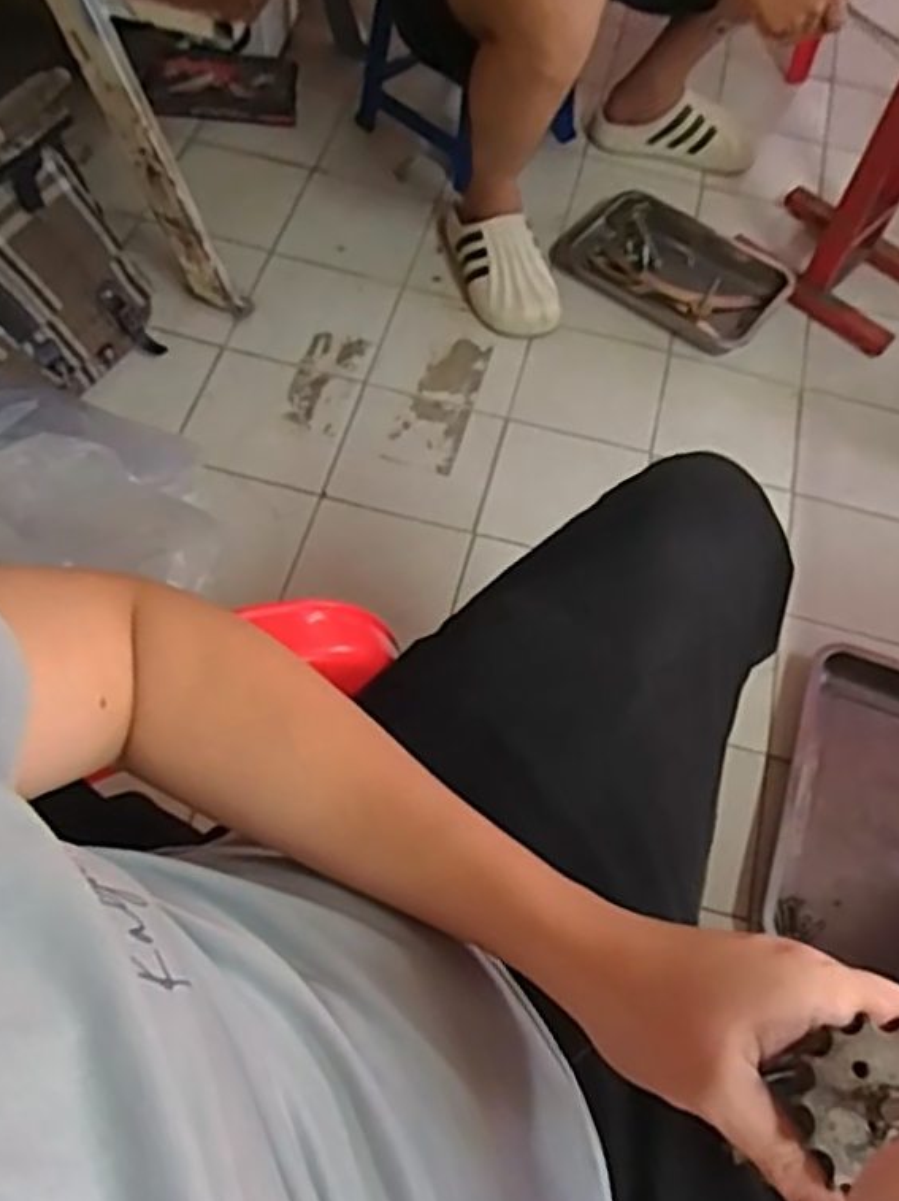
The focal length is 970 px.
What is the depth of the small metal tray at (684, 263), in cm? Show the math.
Edge pixels: (577, 219), (763, 321)
Real span: about 32.1 cm
Span in pixels = sqrt((763 - 577)^2 + (321 - 219)^2) = 212 px
Depth = focal length * real span / span in pixels = 970 * 32.1 / 212 = 146.9 cm
